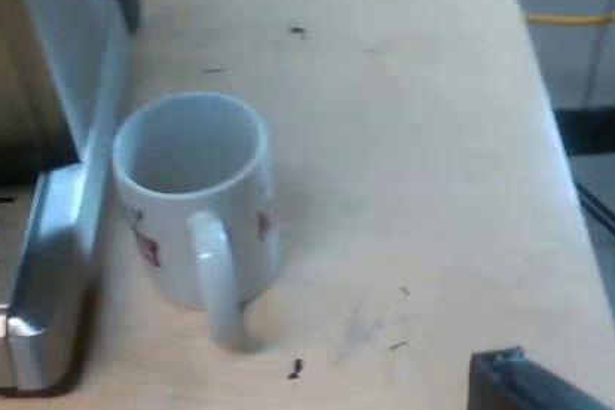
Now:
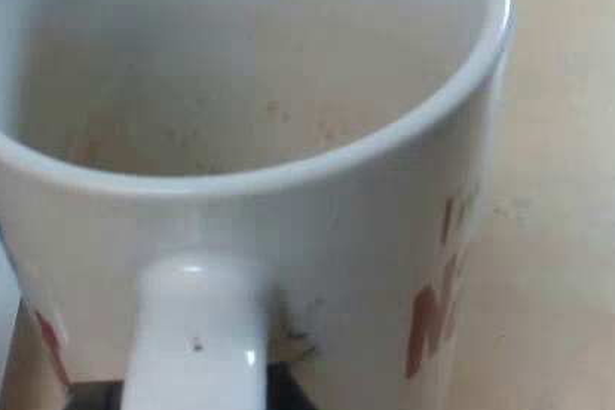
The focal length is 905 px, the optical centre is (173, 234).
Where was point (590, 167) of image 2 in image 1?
[403, 185]
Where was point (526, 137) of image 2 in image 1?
[371, 169]
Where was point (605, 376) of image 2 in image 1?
[393, 289]
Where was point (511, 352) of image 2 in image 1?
[347, 279]
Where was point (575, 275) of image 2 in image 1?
[386, 241]
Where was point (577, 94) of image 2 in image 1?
[402, 146]
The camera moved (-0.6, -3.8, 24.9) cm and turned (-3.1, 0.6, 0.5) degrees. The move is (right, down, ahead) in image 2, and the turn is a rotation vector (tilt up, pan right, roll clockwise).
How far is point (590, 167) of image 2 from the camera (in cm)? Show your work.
In image 1: (403, 185)
Lens distortion: small
Without the rotation = (403, 185) rotated by (3.1, -0.6, -0.5) degrees = (393, 134)
Parallax in x = 393 - 590 = -197 px
Pixels from centre = 393 - 173 = 220 px
Depth = (focal length · move right - pixels from centre · move ahead) / parallax = (905 · (-0.6) - 220 · 24.9) / (-197) = (-543 - 5478) / (-197) = -6021 / (-197) = 30.6 cm
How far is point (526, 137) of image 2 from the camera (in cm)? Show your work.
In image 1: (371, 169)
Lens distortion: small
Without the rotation = (371, 169) rotated by (3.1, -0.6, -0.5) degrees = (361, 118)
Parallax in x = 361 - 526 = -165 px
Pixels from centre = 361 - 173 = 188 px
Depth = (focal length · move right - pixels from centre · move ahead) / parallax = (905 · (-0.6) - 188 · 24.9) / (-165) = (-543 - 4681.2) / (-165) = -5224.2 / (-165) = 31.7 cm
